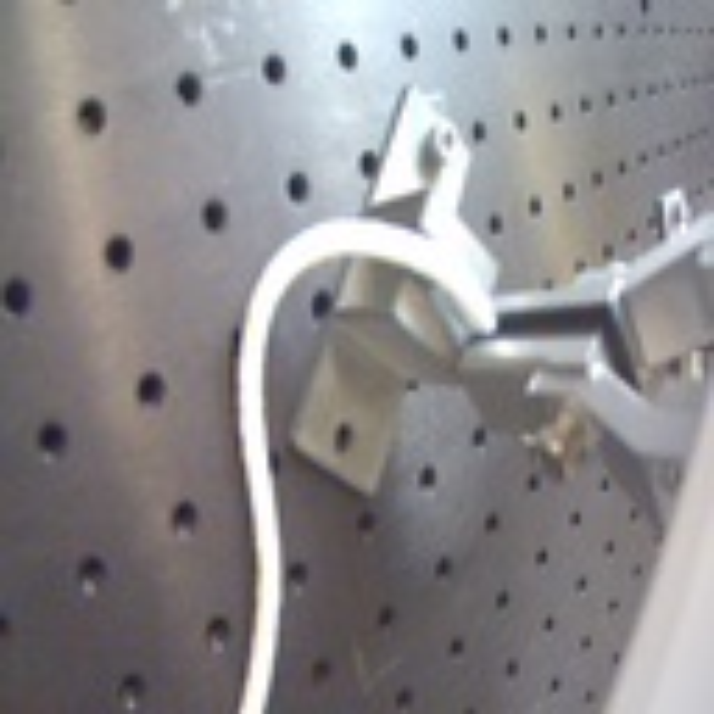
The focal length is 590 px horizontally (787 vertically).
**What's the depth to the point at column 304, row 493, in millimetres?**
155mm

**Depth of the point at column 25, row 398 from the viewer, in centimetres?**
11.2cm

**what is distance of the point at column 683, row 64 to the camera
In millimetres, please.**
308mm

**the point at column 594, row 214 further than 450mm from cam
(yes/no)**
No

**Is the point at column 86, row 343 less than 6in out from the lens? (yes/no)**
Yes

